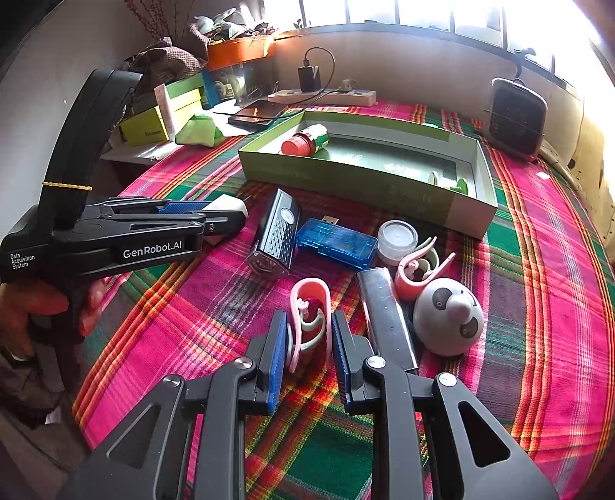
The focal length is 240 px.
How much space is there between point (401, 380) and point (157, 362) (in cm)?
14.1

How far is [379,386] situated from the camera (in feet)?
0.222

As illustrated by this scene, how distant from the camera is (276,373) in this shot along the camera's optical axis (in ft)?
0.253

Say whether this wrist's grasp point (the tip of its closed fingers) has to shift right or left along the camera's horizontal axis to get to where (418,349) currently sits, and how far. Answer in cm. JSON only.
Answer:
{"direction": "right", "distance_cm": 6.0}

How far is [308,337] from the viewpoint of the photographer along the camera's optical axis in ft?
0.377

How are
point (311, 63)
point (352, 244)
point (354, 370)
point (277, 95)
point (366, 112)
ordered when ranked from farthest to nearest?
point (311, 63)
point (277, 95)
point (366, 112)
point (352, 244)
point (354, 370)

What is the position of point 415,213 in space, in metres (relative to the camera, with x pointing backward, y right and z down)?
(-0.173, 0.088, -0.035)

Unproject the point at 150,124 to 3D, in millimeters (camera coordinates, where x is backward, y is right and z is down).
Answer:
(-433, -395, -340)

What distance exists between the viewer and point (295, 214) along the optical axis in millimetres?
171

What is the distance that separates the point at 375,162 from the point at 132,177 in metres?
1.093

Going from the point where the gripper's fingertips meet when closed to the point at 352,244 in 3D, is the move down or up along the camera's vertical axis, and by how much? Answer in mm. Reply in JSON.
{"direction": "up", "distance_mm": 45}

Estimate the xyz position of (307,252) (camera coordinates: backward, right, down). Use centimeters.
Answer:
(-16.4, 0.1, -0.4)

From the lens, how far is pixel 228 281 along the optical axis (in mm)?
157

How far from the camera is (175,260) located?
0.341ft

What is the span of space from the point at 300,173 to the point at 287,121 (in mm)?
120

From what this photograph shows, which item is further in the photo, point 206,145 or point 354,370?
point 206,145

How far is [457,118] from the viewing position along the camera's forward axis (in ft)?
1.227

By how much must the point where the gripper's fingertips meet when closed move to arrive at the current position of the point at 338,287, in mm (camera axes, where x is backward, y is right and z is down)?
(-15, 19, -19)

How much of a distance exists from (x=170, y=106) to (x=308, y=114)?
338 mm

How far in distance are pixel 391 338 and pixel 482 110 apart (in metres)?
0.606

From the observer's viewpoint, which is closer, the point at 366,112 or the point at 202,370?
the point at 202,370

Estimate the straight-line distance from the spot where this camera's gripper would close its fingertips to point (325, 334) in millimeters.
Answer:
19

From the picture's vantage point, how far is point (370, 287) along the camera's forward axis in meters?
0.132

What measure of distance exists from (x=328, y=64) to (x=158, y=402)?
2.445 ft

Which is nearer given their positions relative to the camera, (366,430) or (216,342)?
(366,430)

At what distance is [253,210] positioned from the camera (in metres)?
0.205

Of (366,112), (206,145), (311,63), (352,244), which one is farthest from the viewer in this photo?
(311,63)
